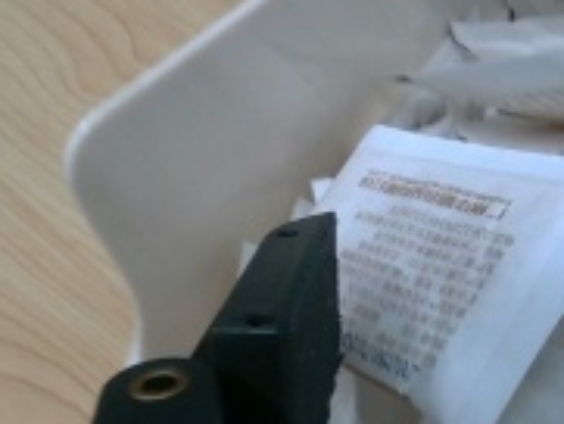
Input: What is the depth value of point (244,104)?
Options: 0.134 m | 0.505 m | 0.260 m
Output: 0.134 m
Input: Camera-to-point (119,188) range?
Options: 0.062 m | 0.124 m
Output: 0.124 m
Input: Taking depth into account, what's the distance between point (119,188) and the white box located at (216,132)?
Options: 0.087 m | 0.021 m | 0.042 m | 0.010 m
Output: 0.021 m
